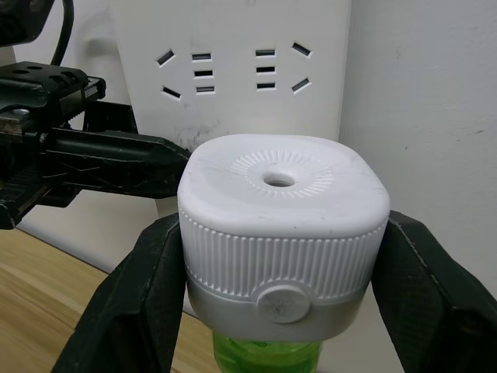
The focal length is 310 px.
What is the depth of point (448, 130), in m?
0.151
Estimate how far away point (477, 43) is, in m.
0.131
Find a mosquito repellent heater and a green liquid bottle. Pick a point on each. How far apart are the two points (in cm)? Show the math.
Mosquito repellent heater: at (283, 210), depth ≈ 6.9 cm
Green liquid bottle: at (267, 359), depth ≈ 9.5 cm
Gap in the image plane ≈ 4.9 cm
Depth gap = 9.5 − 6.9 = 2.6 cm
Distance = √(gap in the image plane² + depth gap²) = √(4.9² + 2.6²) = 5.5 cm
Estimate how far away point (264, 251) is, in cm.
6.8
